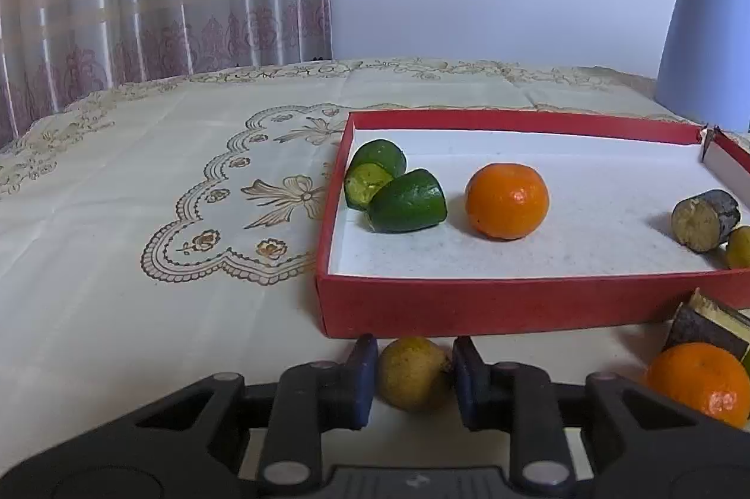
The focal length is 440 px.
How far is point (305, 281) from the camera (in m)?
0.206
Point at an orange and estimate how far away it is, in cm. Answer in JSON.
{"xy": [507, 196], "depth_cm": 22.0}
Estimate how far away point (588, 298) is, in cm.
16.6
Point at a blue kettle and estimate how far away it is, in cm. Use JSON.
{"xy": [711, 79], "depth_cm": 43.5}
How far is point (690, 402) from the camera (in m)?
0.113
